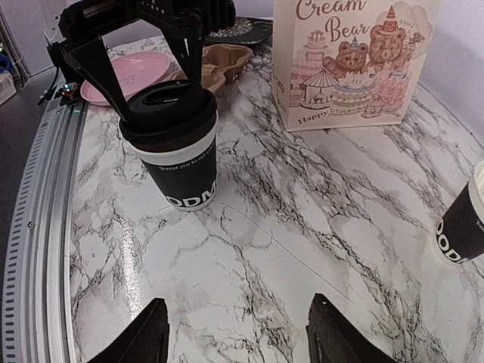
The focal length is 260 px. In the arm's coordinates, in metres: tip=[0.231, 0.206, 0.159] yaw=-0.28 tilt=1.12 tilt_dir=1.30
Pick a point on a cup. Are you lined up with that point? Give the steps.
Cup: pixel (459, 234)
Spot straight below the gripper: (241, 336)
Error right in the picture ≈ 0.232 m
Error up in the picture ≈ 0.058 m
Picture right, in the arm's axes = (cos(yaw), sin(yaw)) = (cos(-0.28), sin(-0.28)) = (0.961, -0.276)
Picture up, in the arm's axes = (-sin(yaw), cos(yaw)) = (0.276, 0.961)
Move = error right × picture right + error up × picture up = 0.232 × (0.961, -0.276) + 0.058 × (0.276, 0.961) = (0.239, -0.008) m
Goal = tip + move = (0.231, 0.206) + (0.239, -0.008) = (0.470, 0.198) m
Length of the move = √(0.239² + (-0.008)²) = 0.239 m
Lined up (within 0.02 m)? 0.239 ≥ 0.02, so no
